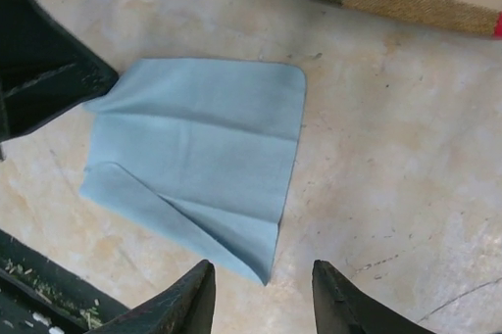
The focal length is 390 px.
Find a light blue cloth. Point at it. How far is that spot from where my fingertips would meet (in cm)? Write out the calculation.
Where the fingertips would meet: pixel (265, 267), depth ≈ 14.9 cm
Light blue cloth: pixel (195, 136), depth ≈ 22.9 cm
Forward = object depth − fingertip depth = 22.9 − 14.9 = 8.0 cm
Right of the fingertips ≈ -4.4 cm
Down from the fingertips ≈ -6.7 cm
Distance = √(forward² + right² + down²) = √(8.0² + (-4.4)² + (-6.7)²) = 11.3 cm
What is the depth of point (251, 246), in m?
0.224
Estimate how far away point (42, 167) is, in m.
0.261
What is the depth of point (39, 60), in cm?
18.2
